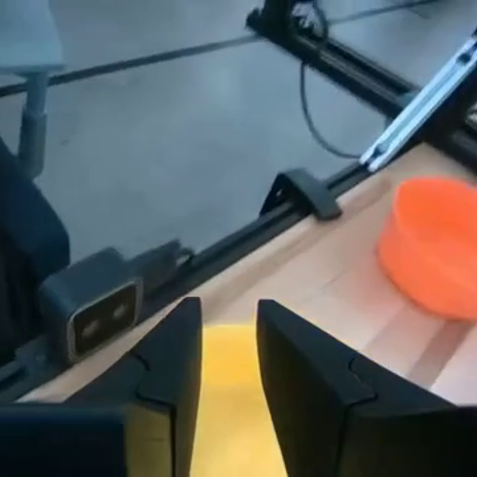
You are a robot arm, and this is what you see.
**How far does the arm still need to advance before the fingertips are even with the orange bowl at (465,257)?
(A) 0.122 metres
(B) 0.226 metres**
(B) 0.226 metres

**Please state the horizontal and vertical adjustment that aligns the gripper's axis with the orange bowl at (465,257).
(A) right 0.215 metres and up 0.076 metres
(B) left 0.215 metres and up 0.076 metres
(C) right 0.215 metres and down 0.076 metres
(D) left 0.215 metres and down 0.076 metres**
(C) right 0.215 metres and down 0.076 metres

